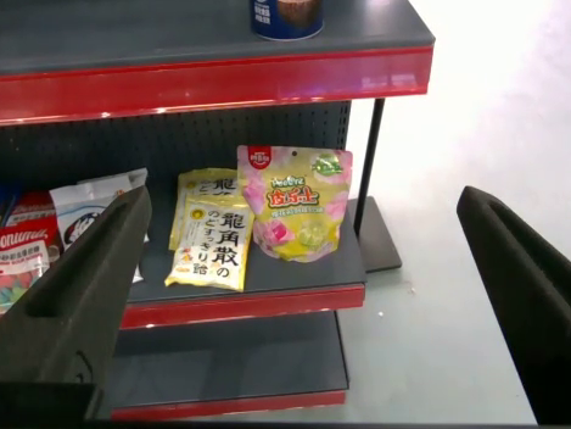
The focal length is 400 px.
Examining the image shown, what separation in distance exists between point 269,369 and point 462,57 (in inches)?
69.72

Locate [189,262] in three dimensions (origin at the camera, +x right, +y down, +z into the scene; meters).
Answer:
(-0.161, 0.082, 0.672)

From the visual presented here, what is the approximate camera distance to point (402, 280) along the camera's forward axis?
1277 mm

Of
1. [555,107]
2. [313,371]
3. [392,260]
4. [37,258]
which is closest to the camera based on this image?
[37,258]

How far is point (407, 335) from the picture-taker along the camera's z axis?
1168 mm

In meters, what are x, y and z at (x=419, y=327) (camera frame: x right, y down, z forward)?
(0.393, 0.331, 1.185)

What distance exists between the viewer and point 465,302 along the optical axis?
1234mm

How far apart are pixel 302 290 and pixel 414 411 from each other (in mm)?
621

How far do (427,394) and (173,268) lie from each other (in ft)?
2.62

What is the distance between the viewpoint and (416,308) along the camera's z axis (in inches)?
48.01

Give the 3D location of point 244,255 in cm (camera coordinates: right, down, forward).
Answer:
(-7.0, 7.1, 68.9)

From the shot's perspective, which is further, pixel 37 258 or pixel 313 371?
pixel 313 371

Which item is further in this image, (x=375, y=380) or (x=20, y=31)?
(x=375, y=380)

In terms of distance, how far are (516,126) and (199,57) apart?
175.4 centimetres

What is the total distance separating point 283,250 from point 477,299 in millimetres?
840

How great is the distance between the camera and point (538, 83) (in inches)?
74.14

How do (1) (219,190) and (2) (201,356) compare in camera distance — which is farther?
(2) (201,356)

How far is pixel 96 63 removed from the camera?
12.87 inches

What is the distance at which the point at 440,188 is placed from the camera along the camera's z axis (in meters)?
1.51

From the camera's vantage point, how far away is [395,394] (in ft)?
3.52

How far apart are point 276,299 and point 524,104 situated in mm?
1679

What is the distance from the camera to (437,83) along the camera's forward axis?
73.73 inches

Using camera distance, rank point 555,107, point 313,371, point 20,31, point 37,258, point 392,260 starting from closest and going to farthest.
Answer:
point 20,31 < point 37,258 < point 313,371 < point 392,260 < point 555,107
